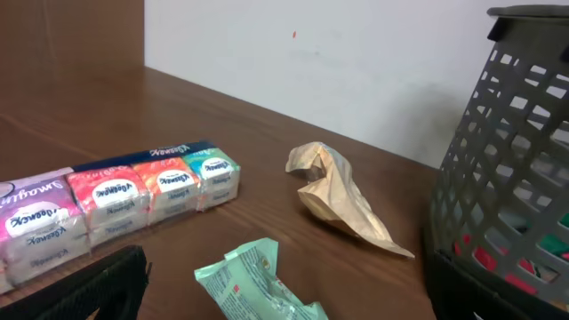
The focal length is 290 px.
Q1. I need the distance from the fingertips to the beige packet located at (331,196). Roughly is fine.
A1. about 254mm

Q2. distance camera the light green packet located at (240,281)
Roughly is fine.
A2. about 235mm

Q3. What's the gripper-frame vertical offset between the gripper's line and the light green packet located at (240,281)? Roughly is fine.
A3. 120mm down

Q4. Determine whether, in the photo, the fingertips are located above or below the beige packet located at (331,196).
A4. below

